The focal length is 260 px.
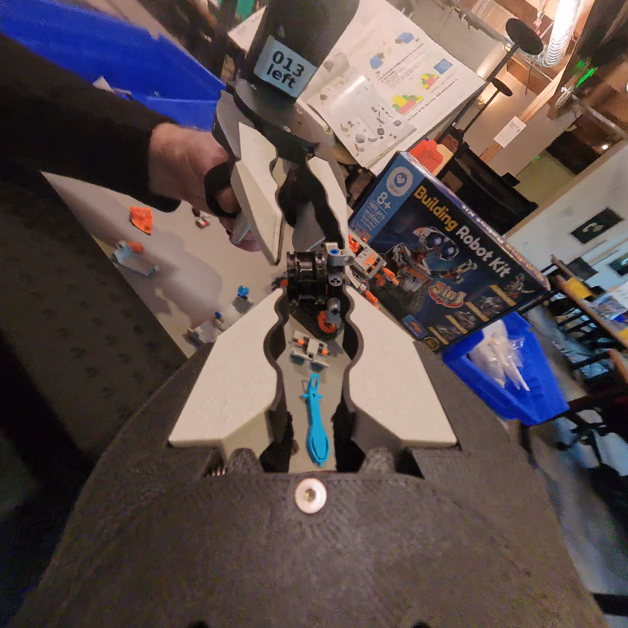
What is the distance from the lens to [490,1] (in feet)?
15.499

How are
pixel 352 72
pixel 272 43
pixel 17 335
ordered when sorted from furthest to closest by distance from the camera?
pixel 352 72 → pixel 17 335 → pixel 272 43

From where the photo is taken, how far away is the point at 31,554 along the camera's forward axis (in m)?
0.179

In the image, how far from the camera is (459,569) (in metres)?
0.041

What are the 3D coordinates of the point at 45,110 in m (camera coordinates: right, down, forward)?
(-0.229, -0.173, 0.225)

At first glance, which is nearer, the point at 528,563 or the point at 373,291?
the point at 528,563

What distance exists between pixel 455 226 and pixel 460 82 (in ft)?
0.990

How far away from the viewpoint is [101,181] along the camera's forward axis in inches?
10.15

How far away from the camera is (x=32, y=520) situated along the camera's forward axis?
0.182 metres

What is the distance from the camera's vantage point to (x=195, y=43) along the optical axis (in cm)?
226.7

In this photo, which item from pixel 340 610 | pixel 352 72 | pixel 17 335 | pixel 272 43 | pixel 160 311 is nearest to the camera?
pixel 340 610

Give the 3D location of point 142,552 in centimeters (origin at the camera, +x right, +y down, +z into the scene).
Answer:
(-2.8, 3.8, 4.2)

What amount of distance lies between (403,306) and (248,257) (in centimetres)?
32.0

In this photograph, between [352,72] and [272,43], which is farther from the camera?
[352,72]

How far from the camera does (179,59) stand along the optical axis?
552mm

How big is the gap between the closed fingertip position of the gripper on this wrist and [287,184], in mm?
113

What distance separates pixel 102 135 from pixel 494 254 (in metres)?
0.511

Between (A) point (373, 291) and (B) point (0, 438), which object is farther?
(A) point (373, 291)

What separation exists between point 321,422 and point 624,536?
3206mm

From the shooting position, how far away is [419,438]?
6.3 cm

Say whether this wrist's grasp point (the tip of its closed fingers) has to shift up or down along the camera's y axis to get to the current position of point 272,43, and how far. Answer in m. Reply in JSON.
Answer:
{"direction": "up", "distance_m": 0.166}

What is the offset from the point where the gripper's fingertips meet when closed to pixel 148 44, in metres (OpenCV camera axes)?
(-0.328, -0.521, 0.371)

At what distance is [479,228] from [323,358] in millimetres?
319

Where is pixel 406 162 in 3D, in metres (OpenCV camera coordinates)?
(0.154, -0.252, 0.436)

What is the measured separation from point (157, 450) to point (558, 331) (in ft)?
20.949

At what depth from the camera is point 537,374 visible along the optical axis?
0.576 metres

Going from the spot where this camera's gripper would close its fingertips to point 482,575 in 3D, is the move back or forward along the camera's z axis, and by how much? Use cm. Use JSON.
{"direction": "back", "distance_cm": 11.2}
